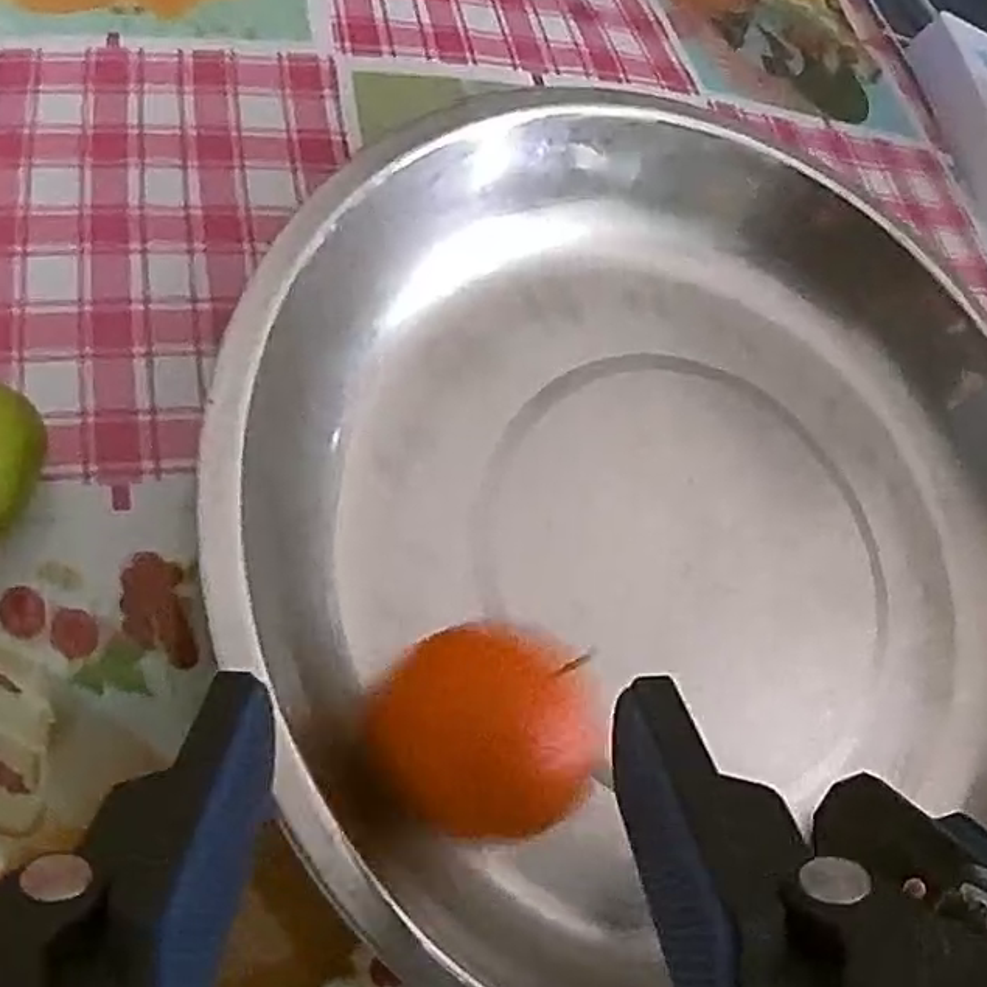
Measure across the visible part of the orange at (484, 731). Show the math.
Real size ≈ 3.7 cm
Opposite edges: (484, 622), (484, 843)
Size in the image = 843 - 622 = 221 px
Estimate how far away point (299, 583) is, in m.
0.17
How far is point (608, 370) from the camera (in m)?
0.23
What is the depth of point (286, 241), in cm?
17.8
